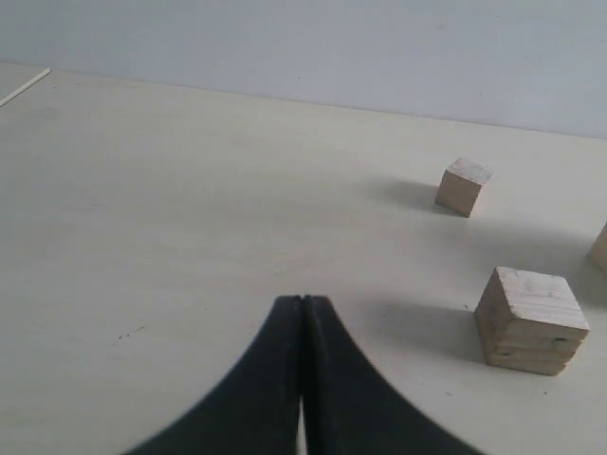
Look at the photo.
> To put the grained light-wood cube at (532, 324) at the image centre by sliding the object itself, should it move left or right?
Left
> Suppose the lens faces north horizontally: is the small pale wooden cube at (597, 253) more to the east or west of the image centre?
East
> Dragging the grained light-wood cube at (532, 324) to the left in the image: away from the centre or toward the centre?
Toward the centre
